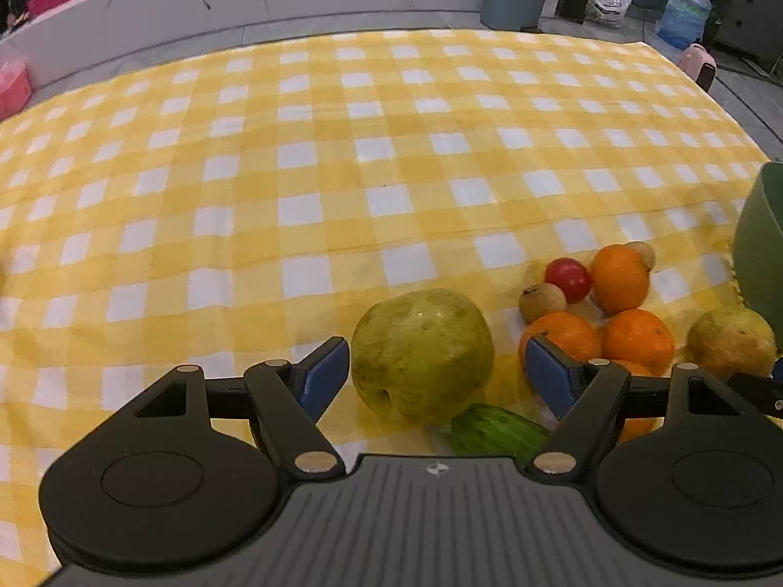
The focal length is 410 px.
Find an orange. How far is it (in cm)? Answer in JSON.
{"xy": [621, 278], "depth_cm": 23.2}
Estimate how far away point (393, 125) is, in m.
0.35
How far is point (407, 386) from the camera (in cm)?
15.4
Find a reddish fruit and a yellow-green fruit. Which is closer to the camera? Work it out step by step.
Reddish fruit: pixel (566, 273), depth ≈ 24.8 cm
Yellow-green fruit: pixel (421, 349), depth ≈ 15.7 cm
Depths: 15.7 < 24.8
Closer to the camera: yellow-green fruit
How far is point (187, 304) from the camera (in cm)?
21.8
